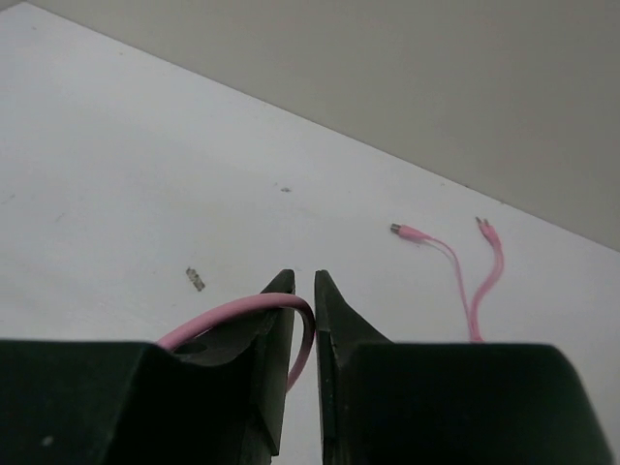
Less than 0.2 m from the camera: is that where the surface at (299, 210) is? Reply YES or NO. NO
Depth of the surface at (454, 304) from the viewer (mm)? Approximately 452 mm
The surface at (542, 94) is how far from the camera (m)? Approximately 0.422 m
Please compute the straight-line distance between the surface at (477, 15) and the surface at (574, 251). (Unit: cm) Approximately 35.2 cm
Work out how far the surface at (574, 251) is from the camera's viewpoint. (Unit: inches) Approximately 20.9 in
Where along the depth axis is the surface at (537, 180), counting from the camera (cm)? Approximately 50.8 cm
